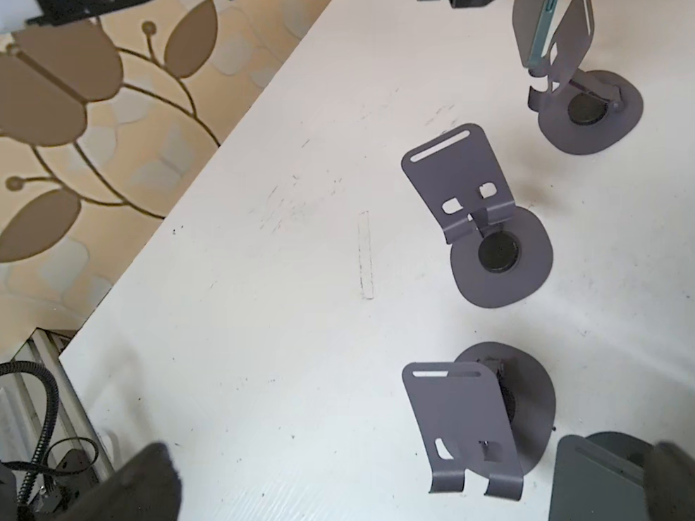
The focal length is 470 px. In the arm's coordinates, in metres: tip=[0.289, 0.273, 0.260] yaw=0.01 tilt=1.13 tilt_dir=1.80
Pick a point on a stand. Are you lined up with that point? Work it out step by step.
Stand: at (596, 129)
Going straight down, the gripper lands at: (560, 520)
Gap right in the picture ≈ 0.070 m
Gap up in the picture ≈ 0.267 m
Picture right, in the arm's axes = (cos(yaw), sin(yaw)) = (cos(0.01), sin(0.01)) = (1.000, 0.010)
Picture up, in the arm's axes = (-sin(yaw), cos(yaw)) = (-0.010, 1.000)
Move = gap right × picture right + gap up × picture up = 0.070 × (1.000, 0.010) + 0.267 × (-0.010, 1.000) = (0.067, 0.268) m
New position = tip + move = (0.289, 0.273) + (0.067, 0.268) = (0.356, 0.541) m
Length of the move = √(0.067² + 0.268²) = 0.276 m
Lined up (within 0.02 m)? 0.276 ≥ 0.02, so no
